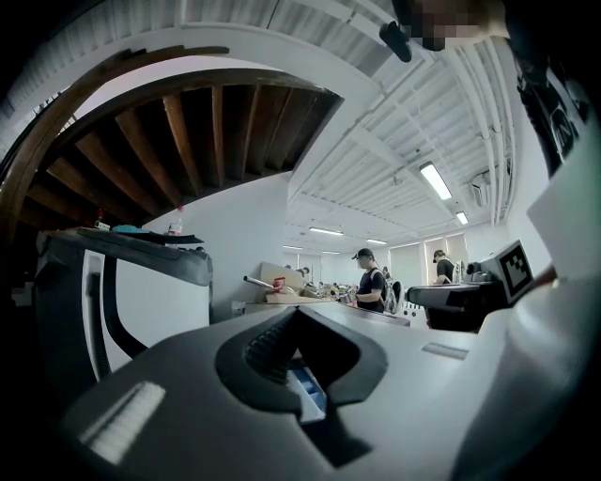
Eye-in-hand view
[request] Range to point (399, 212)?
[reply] 11.3 feet
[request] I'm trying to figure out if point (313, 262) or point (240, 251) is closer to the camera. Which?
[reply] point (240, 251)
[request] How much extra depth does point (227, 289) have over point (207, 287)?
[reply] 3.5 feet
